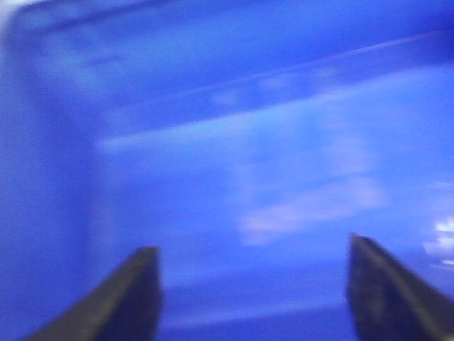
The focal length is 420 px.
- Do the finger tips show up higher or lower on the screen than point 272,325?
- Higher
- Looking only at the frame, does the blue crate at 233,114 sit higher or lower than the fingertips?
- Higher
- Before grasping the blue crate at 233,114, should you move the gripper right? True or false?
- False
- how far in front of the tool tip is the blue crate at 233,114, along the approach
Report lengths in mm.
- 350 mm
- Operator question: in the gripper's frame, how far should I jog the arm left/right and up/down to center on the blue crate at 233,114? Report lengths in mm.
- Left 18 mm, down 48 mm
